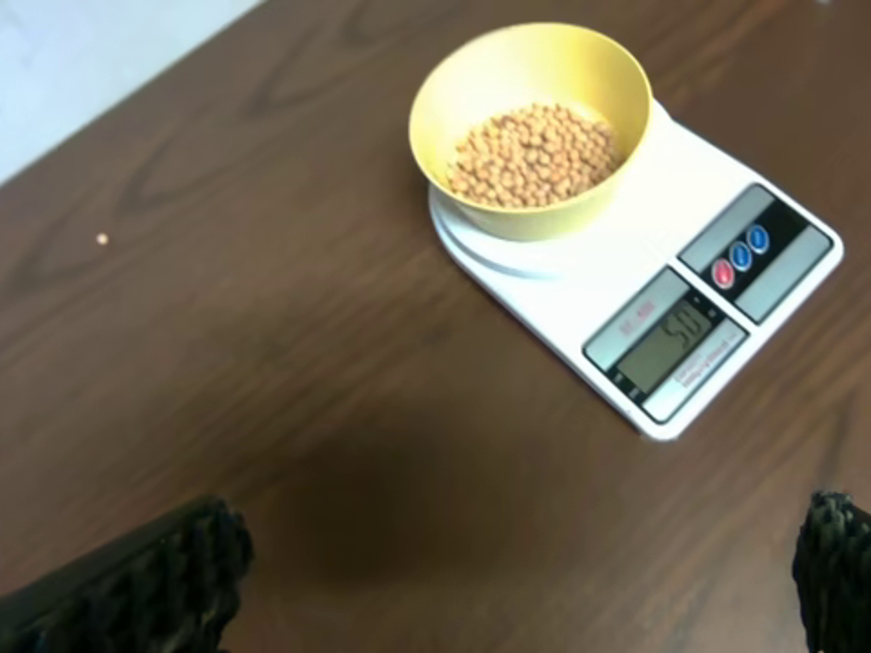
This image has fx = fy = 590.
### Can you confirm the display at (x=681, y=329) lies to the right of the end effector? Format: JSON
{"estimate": true}

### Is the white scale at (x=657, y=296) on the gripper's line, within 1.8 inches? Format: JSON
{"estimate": false}

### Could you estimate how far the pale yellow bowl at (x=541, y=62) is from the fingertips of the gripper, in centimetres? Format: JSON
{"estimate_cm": 28.8}

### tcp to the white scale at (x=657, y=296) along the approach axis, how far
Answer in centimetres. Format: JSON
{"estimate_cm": 20.9}

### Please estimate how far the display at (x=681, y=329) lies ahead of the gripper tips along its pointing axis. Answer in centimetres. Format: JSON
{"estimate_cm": 19.5}

